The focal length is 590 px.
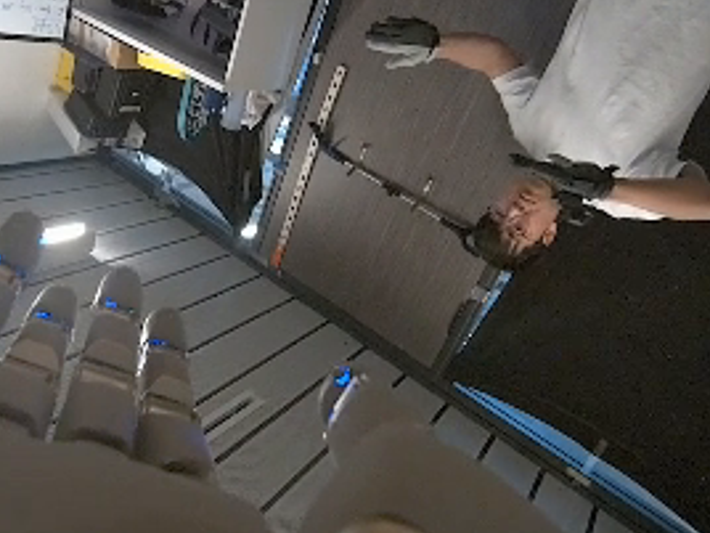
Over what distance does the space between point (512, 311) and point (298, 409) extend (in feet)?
2.907

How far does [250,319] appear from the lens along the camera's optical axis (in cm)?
244.8

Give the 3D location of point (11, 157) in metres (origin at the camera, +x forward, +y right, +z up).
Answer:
(2.578, -1.653, 0.498)

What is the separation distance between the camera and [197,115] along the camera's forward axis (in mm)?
2570

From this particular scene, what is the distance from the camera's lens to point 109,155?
3037 millimetres

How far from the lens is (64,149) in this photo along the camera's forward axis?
2837mm

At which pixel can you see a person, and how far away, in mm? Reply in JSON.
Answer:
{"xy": [570, 75], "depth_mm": 1698}

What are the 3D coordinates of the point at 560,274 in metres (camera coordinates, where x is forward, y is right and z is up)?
(2.312, 0.685, -0.033)

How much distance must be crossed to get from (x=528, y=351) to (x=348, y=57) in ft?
4.067

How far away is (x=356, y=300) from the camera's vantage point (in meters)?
2.658

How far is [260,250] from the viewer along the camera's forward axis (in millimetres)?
2819

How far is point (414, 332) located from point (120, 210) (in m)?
1.471

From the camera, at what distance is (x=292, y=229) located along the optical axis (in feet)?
8.909

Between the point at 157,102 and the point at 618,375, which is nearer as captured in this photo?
the point at 618,375

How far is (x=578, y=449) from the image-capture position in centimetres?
242.2

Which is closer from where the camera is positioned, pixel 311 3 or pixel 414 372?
pixel 311 3

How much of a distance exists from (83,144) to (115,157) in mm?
413
